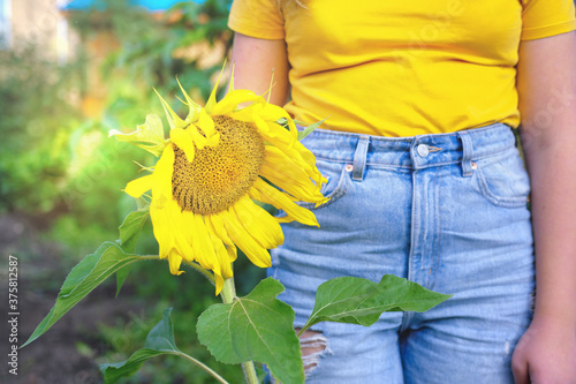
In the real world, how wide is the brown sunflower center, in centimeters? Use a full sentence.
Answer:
To fit around the brown sunflower center, the fingers should spread 12.4 cm.
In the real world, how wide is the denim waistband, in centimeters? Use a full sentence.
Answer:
To fit around the denim waistband, the fingers should spread 4.6 cm.
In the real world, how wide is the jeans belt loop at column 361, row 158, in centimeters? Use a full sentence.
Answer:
To fit around the jeans belt loop at column 361, row 158, the fingers should spread 1.8 cm.
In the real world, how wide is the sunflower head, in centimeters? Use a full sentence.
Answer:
To fit around the sunflower head, the fingers should spread 22.5 cm.
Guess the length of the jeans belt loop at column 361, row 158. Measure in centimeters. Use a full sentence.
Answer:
The true length of the jeans belt loop at column 361, row 158, not its pixel size, is 7.0 cm.
